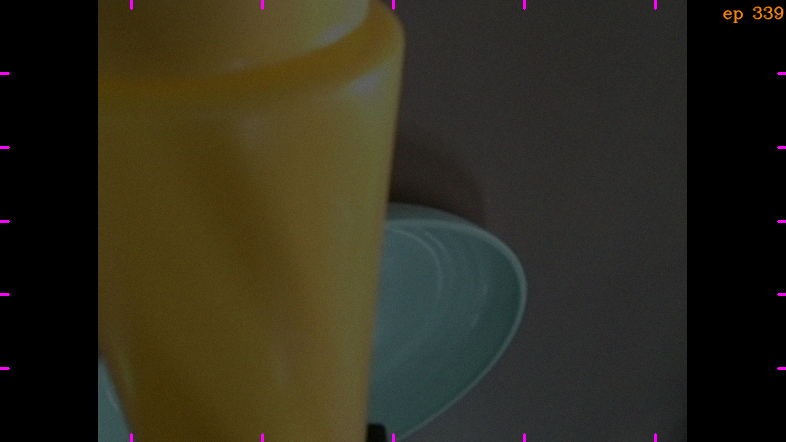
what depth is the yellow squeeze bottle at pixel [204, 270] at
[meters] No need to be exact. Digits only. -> 0.07
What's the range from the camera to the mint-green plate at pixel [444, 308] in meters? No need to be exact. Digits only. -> 0.35
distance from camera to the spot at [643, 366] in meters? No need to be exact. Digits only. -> 0.56
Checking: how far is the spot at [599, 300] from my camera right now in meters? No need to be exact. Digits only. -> 0.44
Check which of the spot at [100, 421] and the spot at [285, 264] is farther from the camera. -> spot at [100, 421]
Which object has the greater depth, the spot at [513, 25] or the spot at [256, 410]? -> spot at [513, 25]
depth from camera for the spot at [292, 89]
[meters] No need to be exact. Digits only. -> 0.07
